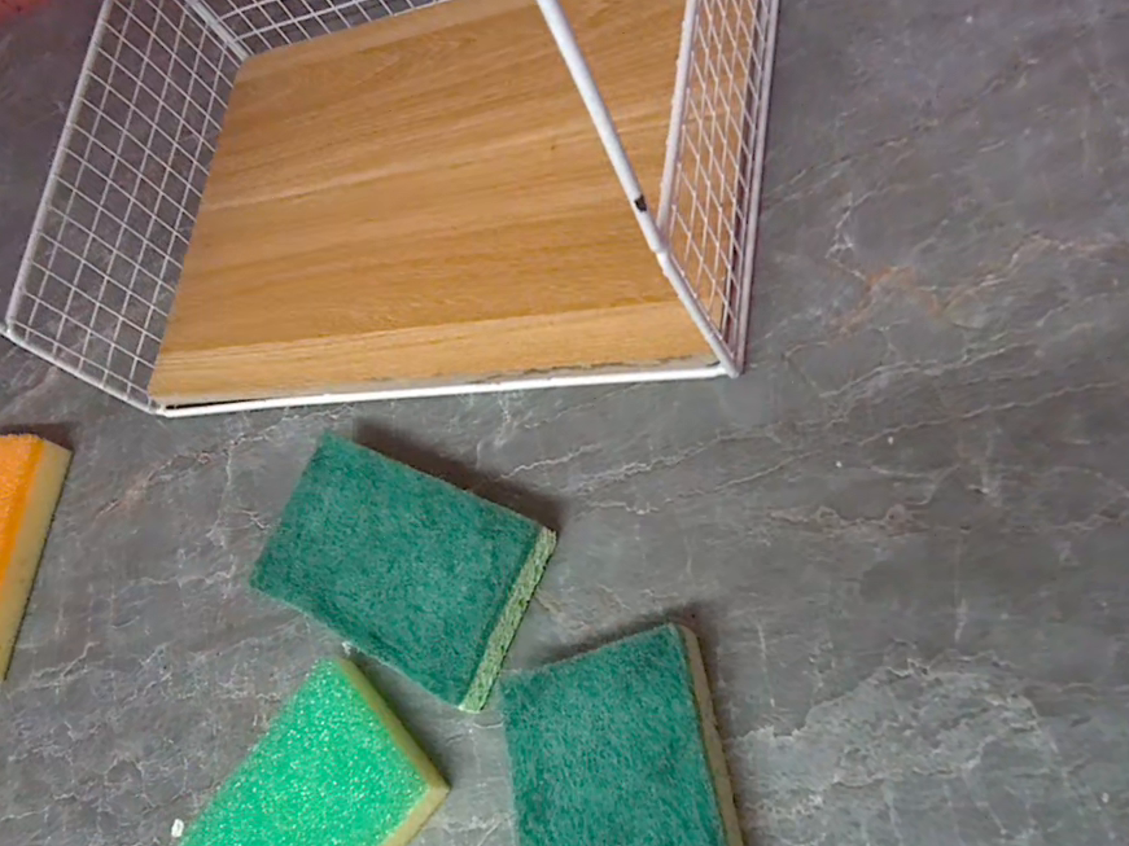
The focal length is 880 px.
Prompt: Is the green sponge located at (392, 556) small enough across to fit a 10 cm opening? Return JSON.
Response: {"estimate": true}

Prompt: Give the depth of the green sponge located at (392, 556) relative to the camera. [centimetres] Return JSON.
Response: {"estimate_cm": 33.6}

